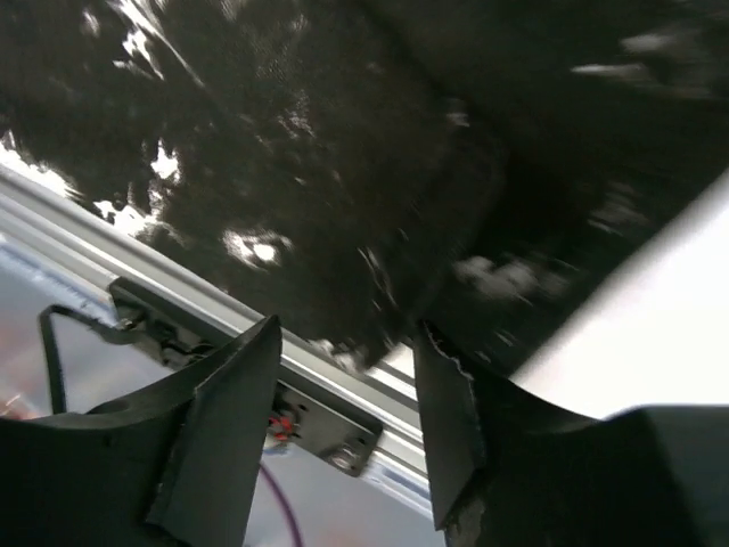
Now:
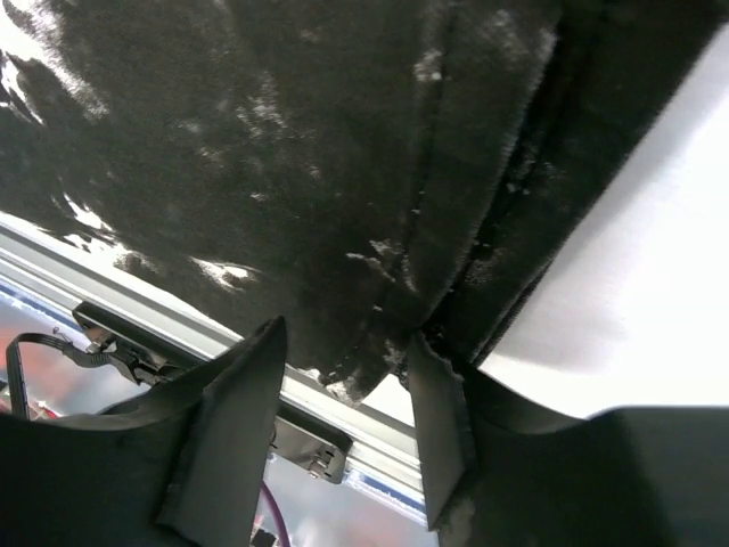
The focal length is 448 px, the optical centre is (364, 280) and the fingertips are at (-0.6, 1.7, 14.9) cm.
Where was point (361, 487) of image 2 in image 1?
[381, 481]
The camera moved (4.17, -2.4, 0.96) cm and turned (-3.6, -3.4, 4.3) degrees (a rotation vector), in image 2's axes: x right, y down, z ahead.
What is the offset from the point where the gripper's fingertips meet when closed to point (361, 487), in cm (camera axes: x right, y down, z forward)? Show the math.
Match in image 1: (381, 481)
Lens distortion: small
Corrected for the turn = (381, 481) rotated by (3.6, 3.4, -4.3) degrees = (421, 446)
Shift in x = 421 − 361 = 60 px
Pixels from centre = 421 − 364 = 57 px
Depth = (focal length × move right − pixels from centre × move ahead) ÷ shift = (448 × 4.17 − 57 × 0.96) ÷ 60 = (1868.16 − 54.72) ÷ 60 = 1813.44 ÷ 60 = 30.2 cm
Right of the camera = (x − centre x) × depth ÷ focal length = (361 − 364) × 30.2 ÷ 448 = -0.2 cm
Down from the camera = (y − centre y) × depth ÷ focal length = (487 − 280) × 30.2 ÷ 448 = 14.0 cm
Offset = (right, down, depth) − fingertips = (-0.2, 14.0, 30.2) − (-0.6, 1.7, 14.9) = (0.4, 12.3, 15.3) cm
Is that point where the fingertips would close? no
